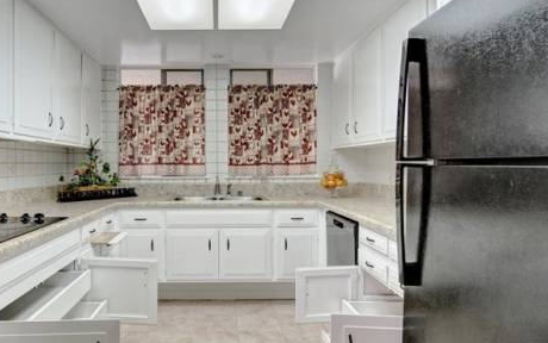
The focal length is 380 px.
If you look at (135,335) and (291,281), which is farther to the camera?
(291,281)

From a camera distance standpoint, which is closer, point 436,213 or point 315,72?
point 436,213

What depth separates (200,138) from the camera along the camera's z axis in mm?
3829

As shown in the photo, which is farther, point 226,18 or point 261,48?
point 261,48

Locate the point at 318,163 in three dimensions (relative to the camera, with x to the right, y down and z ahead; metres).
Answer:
(0.42, -0.08, 4.01)

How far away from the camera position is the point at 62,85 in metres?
2.65

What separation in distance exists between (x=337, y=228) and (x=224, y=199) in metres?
1.27

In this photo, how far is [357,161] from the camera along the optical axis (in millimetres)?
3925

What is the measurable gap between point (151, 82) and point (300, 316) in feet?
9.30

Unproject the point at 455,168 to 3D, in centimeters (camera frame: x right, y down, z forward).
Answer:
(37, -1, 86)

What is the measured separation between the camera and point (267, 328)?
9.32ft

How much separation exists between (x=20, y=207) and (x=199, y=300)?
1692 millimetres

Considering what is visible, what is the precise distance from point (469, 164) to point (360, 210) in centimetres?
192

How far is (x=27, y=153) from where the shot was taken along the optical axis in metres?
2.69

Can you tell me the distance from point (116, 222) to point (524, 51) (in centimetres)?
298

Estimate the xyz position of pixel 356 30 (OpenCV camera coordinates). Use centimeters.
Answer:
(59, -107, 298)

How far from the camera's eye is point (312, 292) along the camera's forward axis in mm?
2100

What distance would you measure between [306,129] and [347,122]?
1.87ft

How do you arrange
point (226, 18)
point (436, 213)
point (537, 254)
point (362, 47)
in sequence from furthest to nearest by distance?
point (362, 47), point (226, 18), point (436, 213), point (537, 254)

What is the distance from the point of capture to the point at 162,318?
9.53 ft

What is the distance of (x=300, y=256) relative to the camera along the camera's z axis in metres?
3.37

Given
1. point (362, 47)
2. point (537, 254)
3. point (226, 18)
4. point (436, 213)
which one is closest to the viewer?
point (537, 254)

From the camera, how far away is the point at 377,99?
9.45ft
